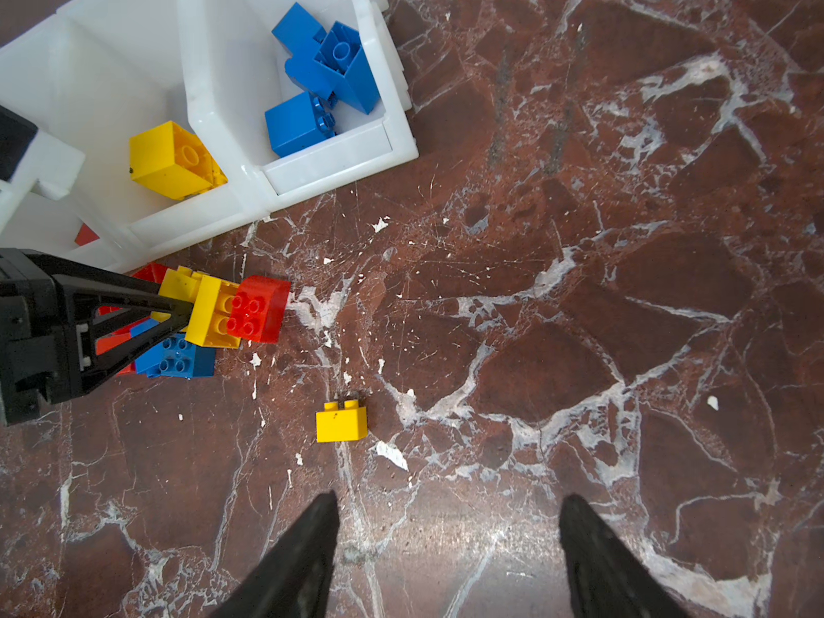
### To push the blue lego @ [300, 121] toward the gripper, which side of it should your hand go on, left or right, as seen from the camera?
left

### Which side of the photo, bottom or top, should a crop start from so that the blue lego @ [300, 121] disappears before the small yellow lego @ [341, 426]?
top

### If the image were displayed upside down on a monitor, which of the small yellow lego @ [341, 426] or the blue lego @ [300, 121] would a viewer see further up the screen?
the small yellow lego

